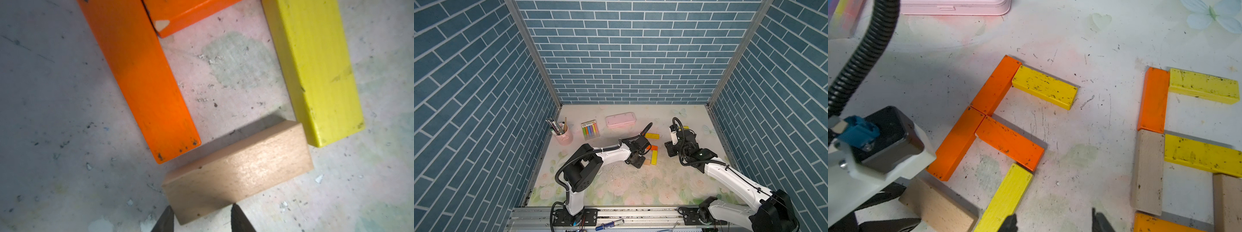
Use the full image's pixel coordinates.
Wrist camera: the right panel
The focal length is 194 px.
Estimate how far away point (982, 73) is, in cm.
30.3
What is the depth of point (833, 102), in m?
0.09
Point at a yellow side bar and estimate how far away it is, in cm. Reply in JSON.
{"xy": [1002, 204], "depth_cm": 22.2}
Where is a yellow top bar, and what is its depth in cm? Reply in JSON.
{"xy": [1044, 87], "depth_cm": 27.4}
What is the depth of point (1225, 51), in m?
0.30
